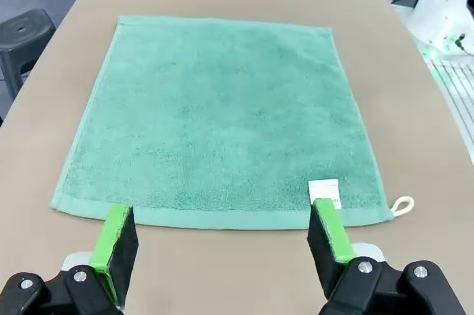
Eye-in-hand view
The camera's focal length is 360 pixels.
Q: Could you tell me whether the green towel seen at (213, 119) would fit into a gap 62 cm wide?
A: Yes.
